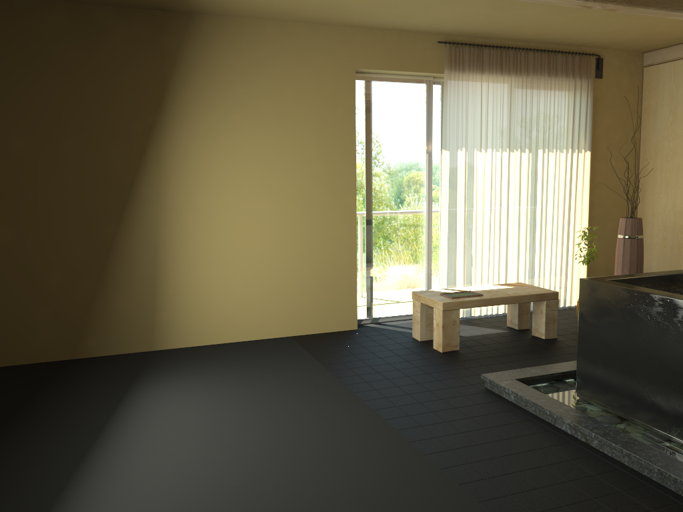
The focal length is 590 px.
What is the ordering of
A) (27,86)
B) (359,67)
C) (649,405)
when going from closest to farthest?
1. (649,405)
2. (27,86)
3. (359,67)

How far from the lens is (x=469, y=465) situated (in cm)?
279

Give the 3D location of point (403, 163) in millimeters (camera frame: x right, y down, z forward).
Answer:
(581, -785, 5571)

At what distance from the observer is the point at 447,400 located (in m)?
3.62

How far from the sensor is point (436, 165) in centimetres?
573

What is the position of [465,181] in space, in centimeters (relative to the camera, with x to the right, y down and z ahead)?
(117, -62, 558)

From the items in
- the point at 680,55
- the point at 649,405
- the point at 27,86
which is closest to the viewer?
the point at 649,405

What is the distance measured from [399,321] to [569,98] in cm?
280

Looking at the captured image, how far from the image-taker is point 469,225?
5657 mm

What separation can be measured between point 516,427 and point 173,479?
1797 millimetres

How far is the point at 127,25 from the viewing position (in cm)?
446

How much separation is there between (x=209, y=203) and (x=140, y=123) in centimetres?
80

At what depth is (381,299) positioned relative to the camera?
563 centimetres

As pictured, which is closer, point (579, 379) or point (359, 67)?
point (579, 379)

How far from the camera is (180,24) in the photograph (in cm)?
459

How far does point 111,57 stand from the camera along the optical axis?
14.6ft

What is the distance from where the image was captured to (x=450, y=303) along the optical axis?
460 cm

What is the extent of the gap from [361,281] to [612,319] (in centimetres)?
260

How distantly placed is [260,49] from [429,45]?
1.57m

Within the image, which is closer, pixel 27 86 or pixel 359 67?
pixel 27 86

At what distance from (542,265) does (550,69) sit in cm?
194

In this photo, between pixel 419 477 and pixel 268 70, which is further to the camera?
pixel 268 70

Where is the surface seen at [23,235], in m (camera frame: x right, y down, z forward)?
(-2.34, -0.09, 4.35)
